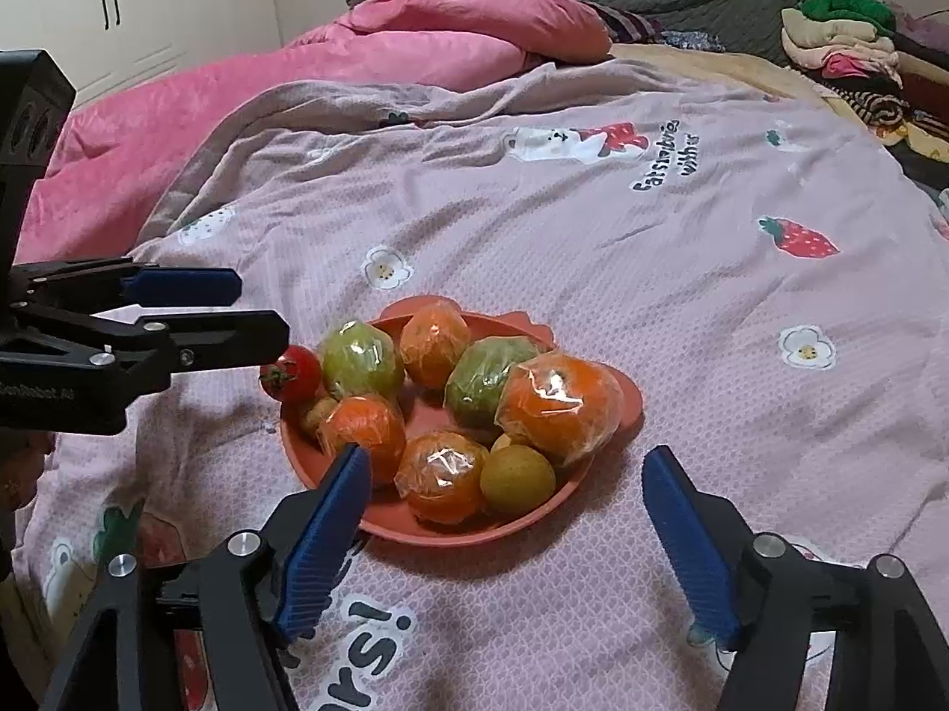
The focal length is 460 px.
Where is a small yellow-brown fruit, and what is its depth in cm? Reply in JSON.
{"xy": [517, 479], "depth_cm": 15.5}
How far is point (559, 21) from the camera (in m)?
0.826
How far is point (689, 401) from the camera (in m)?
0.200
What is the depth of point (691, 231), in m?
0.313
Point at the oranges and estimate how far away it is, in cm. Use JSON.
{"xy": [560, 404], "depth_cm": 15.6}
